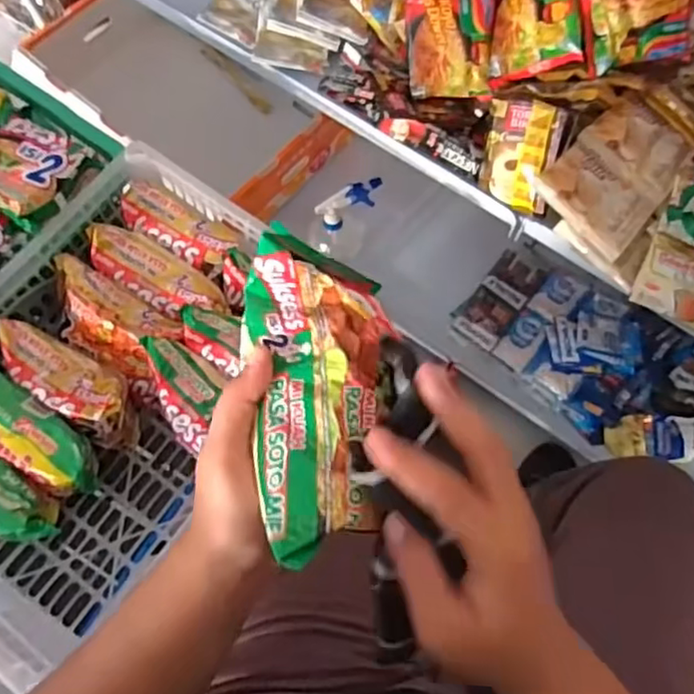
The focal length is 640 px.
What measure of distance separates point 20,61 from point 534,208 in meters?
0.94

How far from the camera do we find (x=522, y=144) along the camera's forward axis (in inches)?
25.44

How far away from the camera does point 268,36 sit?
2.436 feet

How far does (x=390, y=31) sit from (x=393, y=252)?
426mm

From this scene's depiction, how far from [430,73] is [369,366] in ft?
1.53

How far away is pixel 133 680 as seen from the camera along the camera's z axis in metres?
0.32

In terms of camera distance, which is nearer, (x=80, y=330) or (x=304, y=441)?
(x=304, y=441)

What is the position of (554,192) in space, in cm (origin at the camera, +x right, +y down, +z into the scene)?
(20.8, -15.4, 61.5)

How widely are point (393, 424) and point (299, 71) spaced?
23.17 inches

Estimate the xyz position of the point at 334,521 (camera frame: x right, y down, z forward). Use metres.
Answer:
(-0.005, 0.077, 0.292)

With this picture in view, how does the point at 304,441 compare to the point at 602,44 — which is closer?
the point at 304,441

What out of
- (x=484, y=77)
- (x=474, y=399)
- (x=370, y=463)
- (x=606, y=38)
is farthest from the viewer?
(x=474, y=399)

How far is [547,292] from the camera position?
3.408 feet

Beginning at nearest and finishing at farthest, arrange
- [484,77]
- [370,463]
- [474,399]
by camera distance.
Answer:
[370,463]
[484,77]
[474,399]

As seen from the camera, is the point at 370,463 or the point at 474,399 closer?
the point at 370,463

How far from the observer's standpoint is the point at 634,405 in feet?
3.21

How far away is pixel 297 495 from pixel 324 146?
0.90 meters

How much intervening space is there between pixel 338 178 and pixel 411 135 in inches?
17.48

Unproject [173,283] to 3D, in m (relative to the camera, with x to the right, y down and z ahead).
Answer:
(-0.182, -0.068, 0.679)

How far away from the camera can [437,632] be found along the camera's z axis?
298 mm

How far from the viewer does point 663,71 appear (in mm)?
672

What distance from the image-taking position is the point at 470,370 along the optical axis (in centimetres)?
103.7

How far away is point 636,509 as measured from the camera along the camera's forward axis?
0.59 meters
